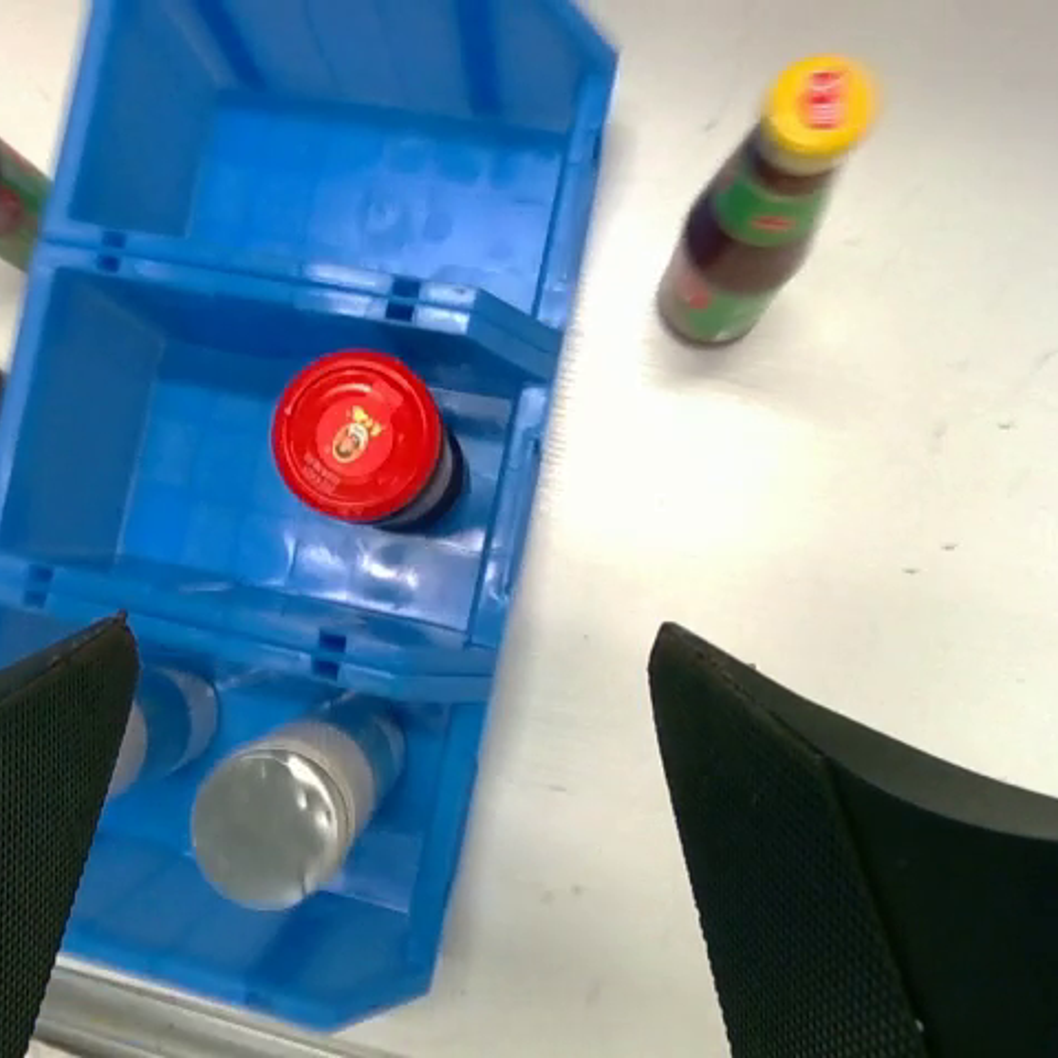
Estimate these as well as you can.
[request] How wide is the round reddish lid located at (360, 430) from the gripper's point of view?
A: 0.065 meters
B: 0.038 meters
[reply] A
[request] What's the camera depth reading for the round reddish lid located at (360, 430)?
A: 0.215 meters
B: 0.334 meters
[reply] B
